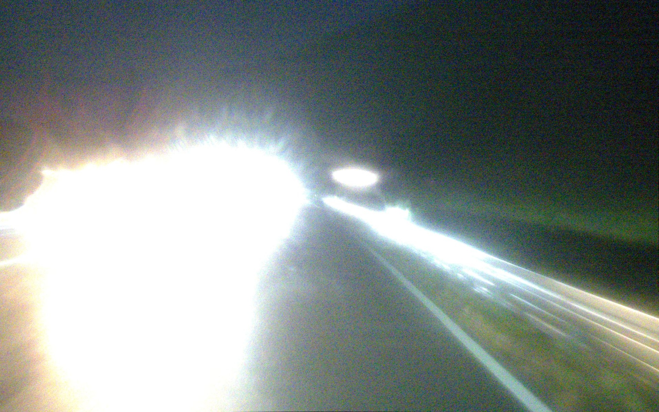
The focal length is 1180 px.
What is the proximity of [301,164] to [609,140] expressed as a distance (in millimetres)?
51713

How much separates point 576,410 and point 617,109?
21.0 metres

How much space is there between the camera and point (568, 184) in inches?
1122

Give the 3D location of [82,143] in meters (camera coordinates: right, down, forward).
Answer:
(-7.48, -1.77, 35.94)

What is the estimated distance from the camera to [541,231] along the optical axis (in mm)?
23934

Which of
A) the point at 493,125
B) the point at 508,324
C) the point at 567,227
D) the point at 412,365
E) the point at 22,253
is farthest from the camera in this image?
the point at 493,125

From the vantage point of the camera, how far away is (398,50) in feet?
256

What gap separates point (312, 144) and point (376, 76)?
6176 mm

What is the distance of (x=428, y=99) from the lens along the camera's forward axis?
78048mm

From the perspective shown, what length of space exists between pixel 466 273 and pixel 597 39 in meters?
17.0

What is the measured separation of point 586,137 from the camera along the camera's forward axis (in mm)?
29623

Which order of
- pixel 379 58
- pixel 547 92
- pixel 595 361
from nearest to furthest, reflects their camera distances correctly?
pixel 595 361 → pixel 547 92 → pixel 379 58

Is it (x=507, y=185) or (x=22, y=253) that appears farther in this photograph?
(x=507, y=185)

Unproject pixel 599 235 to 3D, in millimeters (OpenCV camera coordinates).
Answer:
(4397, 533, 19033)

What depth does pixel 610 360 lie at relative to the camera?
347 inches

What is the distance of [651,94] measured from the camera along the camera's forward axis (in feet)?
76.3

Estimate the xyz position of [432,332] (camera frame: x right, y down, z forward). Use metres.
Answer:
(1.12, 1.38, 12.54)

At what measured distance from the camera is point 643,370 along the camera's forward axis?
8.15 meters

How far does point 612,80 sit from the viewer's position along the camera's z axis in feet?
86.6

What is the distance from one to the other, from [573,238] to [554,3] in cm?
1986

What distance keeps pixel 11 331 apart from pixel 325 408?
5.33 m

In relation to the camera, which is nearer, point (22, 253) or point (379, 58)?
point (22, 253)
